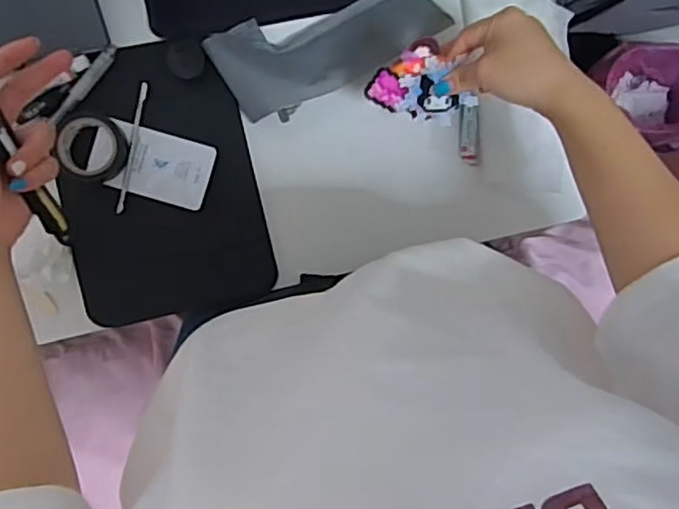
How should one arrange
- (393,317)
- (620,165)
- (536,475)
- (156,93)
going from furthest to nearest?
(156,93) > (620,165) > (393,317) > (536,475)

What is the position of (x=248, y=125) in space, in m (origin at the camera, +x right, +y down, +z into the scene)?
(-0.086, -0.121, 0.586)

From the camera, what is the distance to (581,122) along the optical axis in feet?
1.376

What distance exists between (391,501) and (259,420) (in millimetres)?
73

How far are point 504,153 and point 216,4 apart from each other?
1.012 ft

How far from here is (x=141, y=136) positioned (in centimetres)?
57.4

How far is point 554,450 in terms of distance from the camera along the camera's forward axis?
217 mm

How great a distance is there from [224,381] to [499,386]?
0.132m

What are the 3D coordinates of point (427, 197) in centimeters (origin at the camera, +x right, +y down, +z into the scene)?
(8.8, -5.7, 61.5)

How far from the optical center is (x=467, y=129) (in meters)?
0.593

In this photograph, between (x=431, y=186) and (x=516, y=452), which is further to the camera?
(x=431, y=186)

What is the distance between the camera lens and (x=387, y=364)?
27.9 centimetres

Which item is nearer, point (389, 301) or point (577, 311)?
point (389, 301)

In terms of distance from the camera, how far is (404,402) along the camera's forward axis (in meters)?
0.251

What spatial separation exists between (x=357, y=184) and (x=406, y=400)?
38.8 centimetres

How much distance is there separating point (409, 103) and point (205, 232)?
228mm

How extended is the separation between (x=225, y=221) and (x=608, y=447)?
0.441 metres

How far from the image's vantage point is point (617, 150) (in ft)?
1.331

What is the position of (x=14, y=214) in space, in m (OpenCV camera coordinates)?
(-0.213, -0.026, 0.413)

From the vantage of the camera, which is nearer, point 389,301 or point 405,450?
point 405,450

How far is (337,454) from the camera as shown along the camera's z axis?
0.758 ft

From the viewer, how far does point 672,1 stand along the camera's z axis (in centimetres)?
102.7

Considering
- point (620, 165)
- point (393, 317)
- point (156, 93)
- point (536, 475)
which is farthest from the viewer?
point (156, 93)
